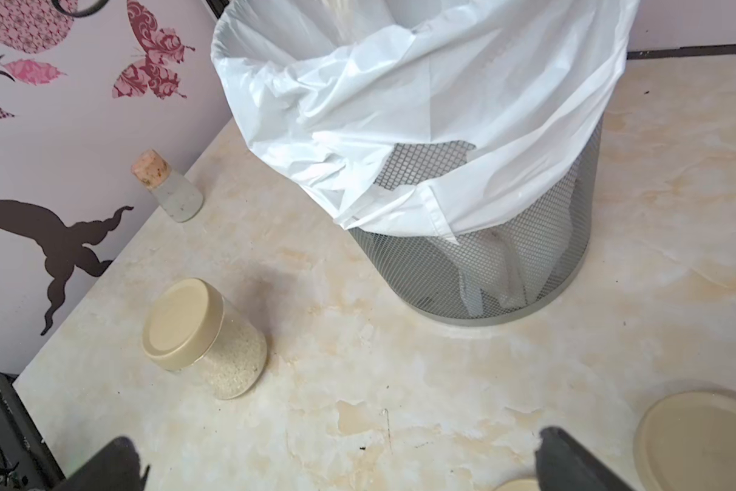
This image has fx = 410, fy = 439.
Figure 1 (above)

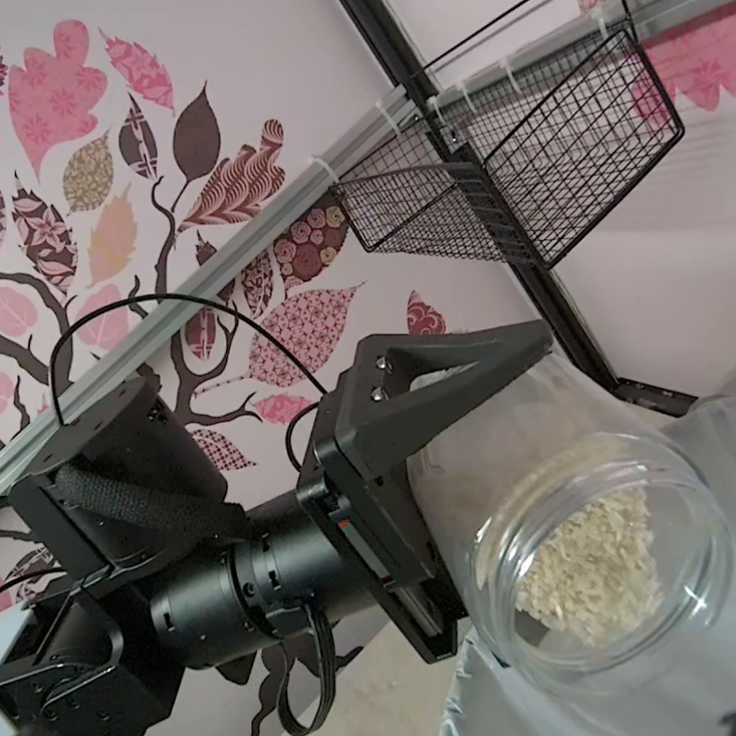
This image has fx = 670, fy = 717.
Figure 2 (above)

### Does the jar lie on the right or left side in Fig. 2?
Right.

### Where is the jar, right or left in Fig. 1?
Left.

